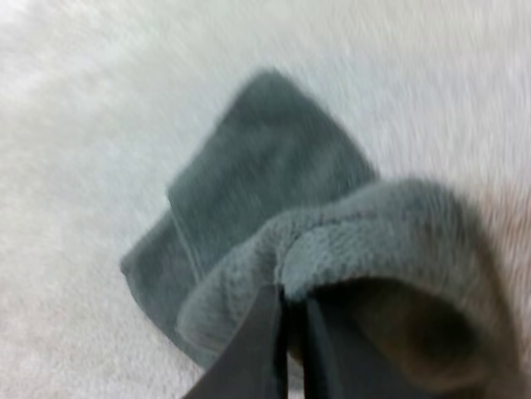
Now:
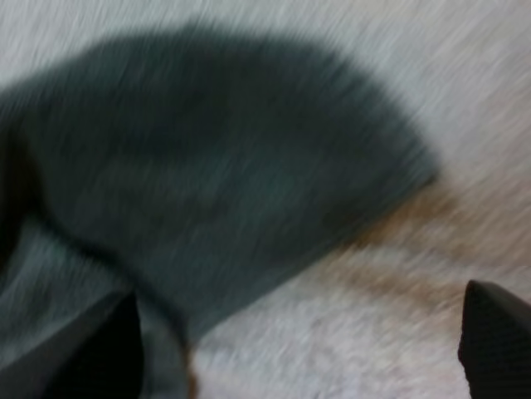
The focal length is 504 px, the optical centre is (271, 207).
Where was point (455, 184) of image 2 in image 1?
out of view
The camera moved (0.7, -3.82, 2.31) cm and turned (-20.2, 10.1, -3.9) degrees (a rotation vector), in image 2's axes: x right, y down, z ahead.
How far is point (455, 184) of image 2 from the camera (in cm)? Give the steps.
Match in image 1: out of view, so can't triangulate
Estimated depth ≈ 21.4 cm
